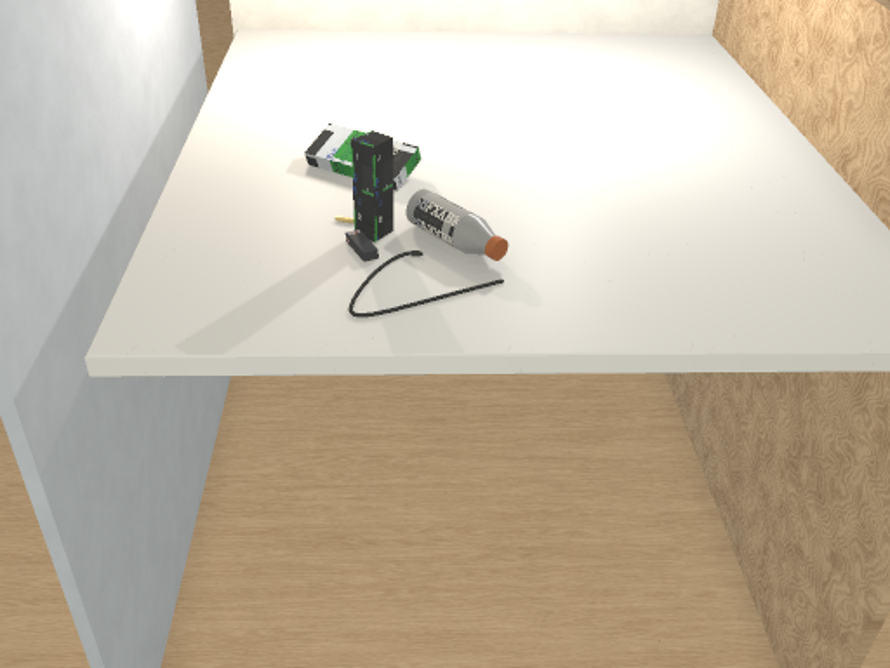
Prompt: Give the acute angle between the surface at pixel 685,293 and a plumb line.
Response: 90°

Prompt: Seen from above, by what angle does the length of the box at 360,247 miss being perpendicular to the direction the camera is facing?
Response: 62°

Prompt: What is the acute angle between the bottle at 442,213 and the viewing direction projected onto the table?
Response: 44°

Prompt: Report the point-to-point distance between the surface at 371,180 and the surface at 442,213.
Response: 10.3 cm

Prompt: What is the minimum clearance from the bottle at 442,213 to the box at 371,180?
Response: 1.8 cm

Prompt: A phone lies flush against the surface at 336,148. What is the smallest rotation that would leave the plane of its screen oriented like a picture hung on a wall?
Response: 70°

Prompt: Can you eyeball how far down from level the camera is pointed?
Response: 36°

